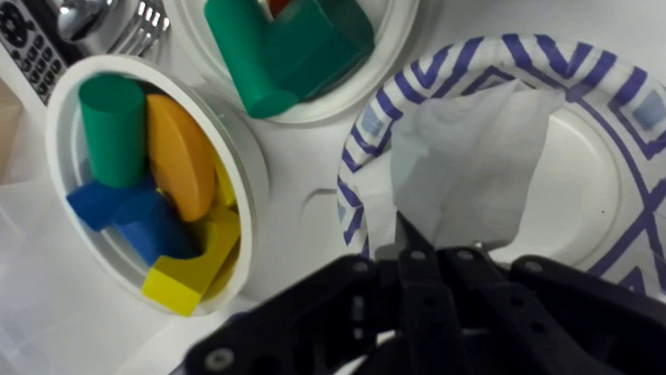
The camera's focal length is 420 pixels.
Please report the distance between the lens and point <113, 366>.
30.9cm from the camera.
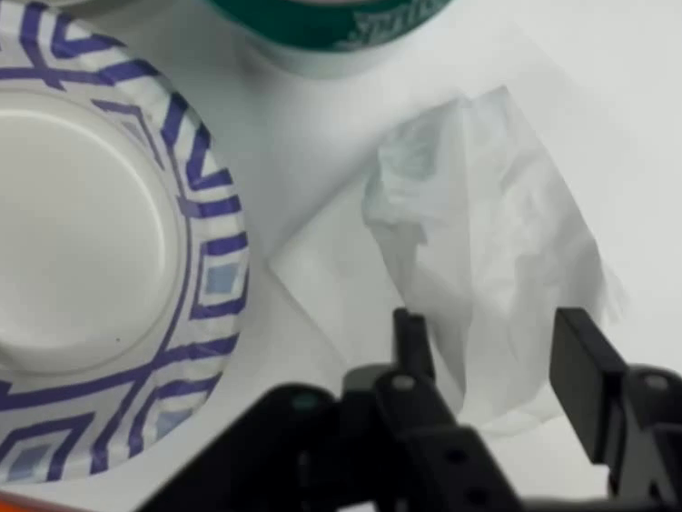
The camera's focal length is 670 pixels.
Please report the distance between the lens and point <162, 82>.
19.0cm from the camera.
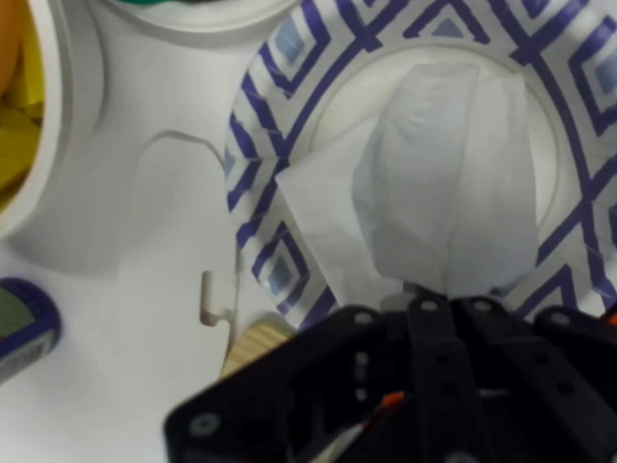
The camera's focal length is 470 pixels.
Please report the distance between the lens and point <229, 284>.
23.1cm from the camera.
